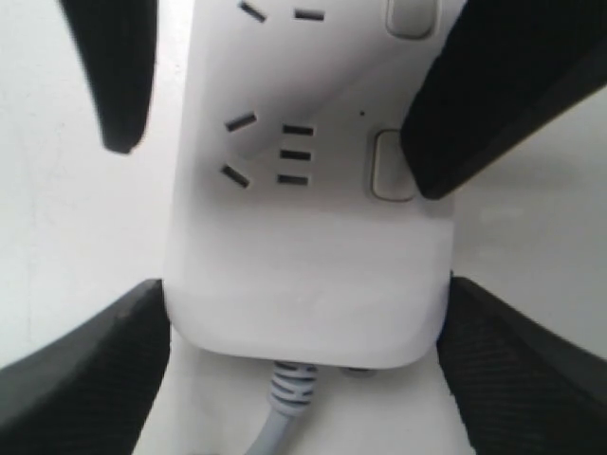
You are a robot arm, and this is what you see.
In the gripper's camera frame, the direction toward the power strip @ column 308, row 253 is up.
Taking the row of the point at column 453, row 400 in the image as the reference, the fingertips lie above it.
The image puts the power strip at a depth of 112 millimeters.
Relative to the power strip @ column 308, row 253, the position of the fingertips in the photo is lower.
